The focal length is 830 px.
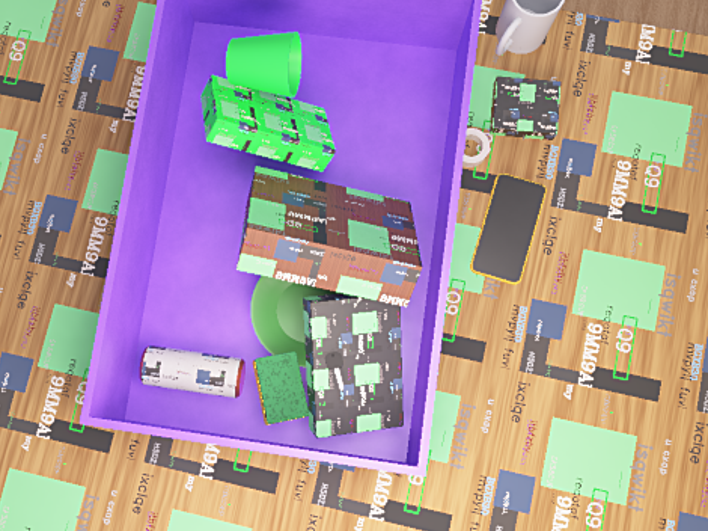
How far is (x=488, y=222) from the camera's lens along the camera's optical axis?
1.163m

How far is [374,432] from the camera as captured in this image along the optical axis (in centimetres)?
110.8

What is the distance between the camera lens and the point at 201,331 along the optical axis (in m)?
1.130

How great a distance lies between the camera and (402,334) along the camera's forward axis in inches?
44.67

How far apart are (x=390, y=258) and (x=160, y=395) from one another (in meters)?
0.377

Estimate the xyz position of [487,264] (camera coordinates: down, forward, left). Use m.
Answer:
(-0.001, 1.151, -0.180)

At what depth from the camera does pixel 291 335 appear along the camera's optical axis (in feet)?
3.698

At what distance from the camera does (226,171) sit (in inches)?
46.30

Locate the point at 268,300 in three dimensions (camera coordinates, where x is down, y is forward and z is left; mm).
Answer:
(48, 1130, 116)

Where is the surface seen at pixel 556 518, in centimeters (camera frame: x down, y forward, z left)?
(32.7, 109.4, -26.1)

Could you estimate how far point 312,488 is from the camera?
3.590ft

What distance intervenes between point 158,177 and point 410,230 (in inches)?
13.80

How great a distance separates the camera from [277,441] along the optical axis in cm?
110.2

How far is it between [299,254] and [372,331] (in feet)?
0.469

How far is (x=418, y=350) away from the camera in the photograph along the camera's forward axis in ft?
3.710

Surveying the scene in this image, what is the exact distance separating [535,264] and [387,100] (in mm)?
309
